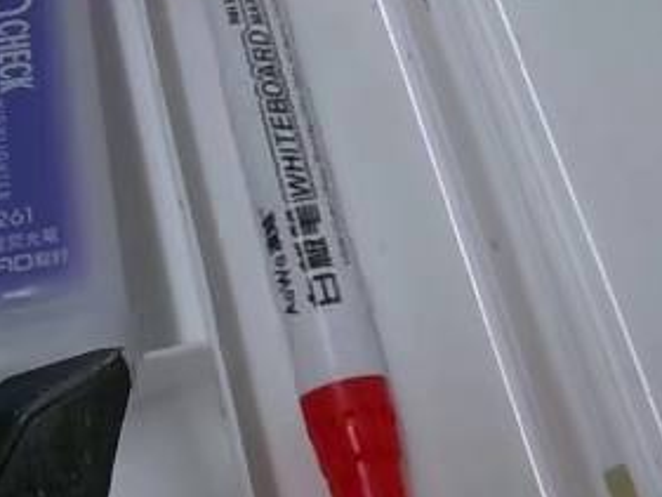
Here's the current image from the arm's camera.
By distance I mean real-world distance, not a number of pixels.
distance from point (187, 338) to point (632, 361)?
about 2.7 in
What is the depth value of point (514, 458)?
about 5.6 in
Find the distance between point (455, 335) and point (359, 354).
about 0.8 in
